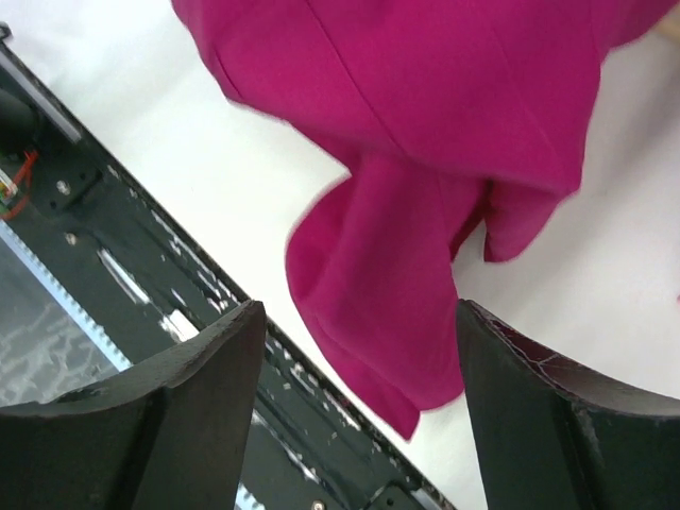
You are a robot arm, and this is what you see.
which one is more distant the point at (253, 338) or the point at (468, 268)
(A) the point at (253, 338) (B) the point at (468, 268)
(B) the point at (468, 268)
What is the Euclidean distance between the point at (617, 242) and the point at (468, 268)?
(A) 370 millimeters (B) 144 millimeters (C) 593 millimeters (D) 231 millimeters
(B) 144 millimeters
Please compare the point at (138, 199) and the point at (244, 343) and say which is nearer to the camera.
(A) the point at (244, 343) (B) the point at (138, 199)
(A) the point at (244, 343)
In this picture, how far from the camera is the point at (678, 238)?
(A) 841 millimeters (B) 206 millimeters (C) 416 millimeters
(C) 416 millimeters
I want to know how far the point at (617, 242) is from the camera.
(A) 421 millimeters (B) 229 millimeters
(A) 421 millimeters
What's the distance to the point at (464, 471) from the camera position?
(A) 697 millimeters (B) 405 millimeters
(B) 405 millimeters
